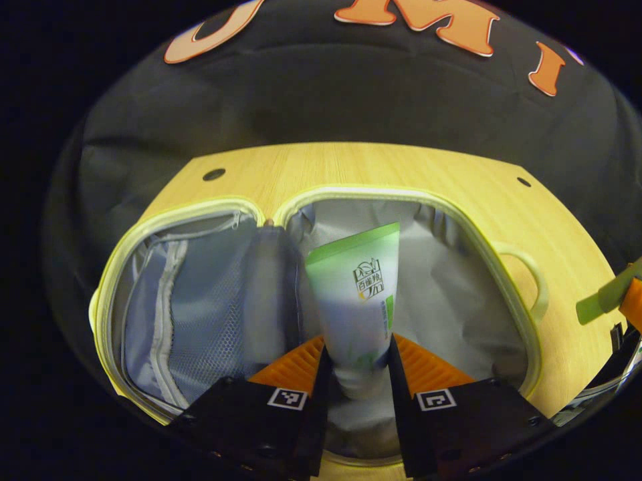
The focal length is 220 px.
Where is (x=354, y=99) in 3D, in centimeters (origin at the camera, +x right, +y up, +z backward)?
(5.6, 36.7, -38.8)

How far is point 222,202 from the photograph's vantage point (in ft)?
0.826

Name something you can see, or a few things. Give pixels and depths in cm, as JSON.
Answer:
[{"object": "green-topped white tube", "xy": [354, 294], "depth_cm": 8.8}, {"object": "pale yellow suitcase", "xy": [523, 314], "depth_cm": 11.9}]

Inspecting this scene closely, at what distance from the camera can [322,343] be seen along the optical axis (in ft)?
0.414

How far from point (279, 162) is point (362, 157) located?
0.194 metres

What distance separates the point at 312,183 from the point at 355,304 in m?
0.347

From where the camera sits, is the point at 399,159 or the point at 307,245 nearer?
the point at 307,245

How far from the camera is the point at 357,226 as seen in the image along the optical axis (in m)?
0.282

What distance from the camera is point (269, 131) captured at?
0.476 metres

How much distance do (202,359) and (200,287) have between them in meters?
0.087

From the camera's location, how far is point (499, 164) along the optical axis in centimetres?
48.1

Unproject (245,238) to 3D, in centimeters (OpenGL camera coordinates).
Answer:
(-8.6, 0.2, -23.2)

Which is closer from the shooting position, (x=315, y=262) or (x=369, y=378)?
(x=315, y=262)

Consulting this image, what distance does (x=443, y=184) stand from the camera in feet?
1.257

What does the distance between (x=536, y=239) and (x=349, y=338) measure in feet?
1.471

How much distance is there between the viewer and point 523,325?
0.378 ft

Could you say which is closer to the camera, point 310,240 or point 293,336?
point 293,336

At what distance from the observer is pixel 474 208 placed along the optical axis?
0.329 metres
